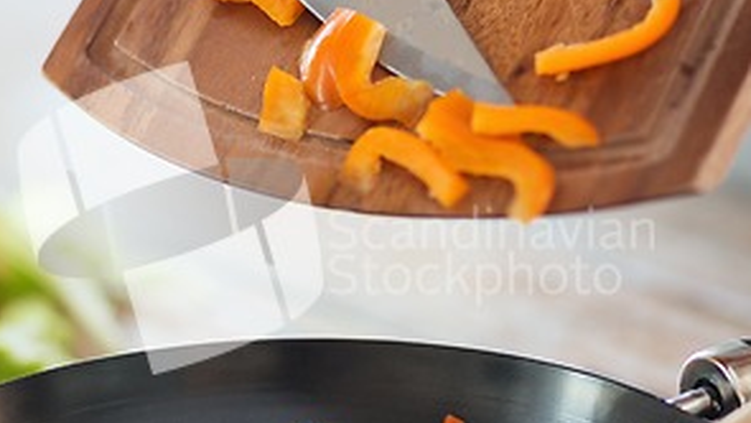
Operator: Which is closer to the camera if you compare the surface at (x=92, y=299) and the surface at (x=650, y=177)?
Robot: surface at (x=650, y=177)
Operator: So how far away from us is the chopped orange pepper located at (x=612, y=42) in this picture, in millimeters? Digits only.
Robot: 914
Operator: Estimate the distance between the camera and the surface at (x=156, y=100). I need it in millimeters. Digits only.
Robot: 964
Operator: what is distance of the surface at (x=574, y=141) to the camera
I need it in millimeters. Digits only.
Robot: 891
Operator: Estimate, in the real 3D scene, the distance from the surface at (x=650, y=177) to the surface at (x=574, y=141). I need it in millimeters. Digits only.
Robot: 29
